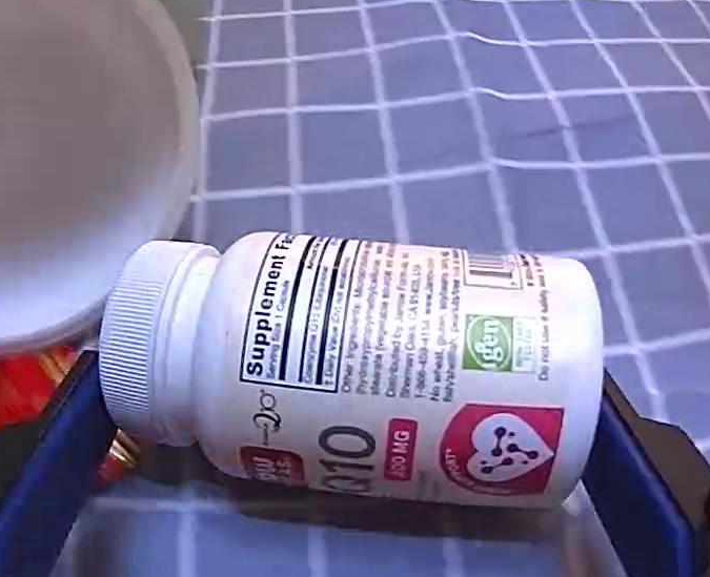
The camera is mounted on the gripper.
Estimate depth: the point at (116,496). Round it. Spell it out. thirteen centimetres
How much further from the camera does the point at (448,24) appear to be than the point at (376,364)? Round it. Spell it out. eleven centimetres
Depth estimate for the point at (245,296), please. Round it. Spell it out. ten centimetres
Looking at this photo, is the point at (482,315) farther from the camera than the point at (701,290)? Return a boolean. false
How far does the point at (448,24) sit from the point at (482,315)? Round it. Spell it out. fourteen centimetres
how far is the point at (376,364) from the point at (245,296) in real life
Round it. Spell it out. two centimetres
If I'm looking through this camera, how far away is the point at (551,46)? Round it. Spell it out. twenty centimetres
